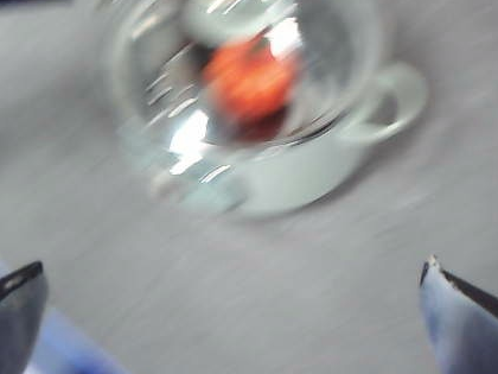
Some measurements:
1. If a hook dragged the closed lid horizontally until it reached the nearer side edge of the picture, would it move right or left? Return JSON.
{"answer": "left"}
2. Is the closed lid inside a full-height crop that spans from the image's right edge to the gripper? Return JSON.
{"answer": "no"}
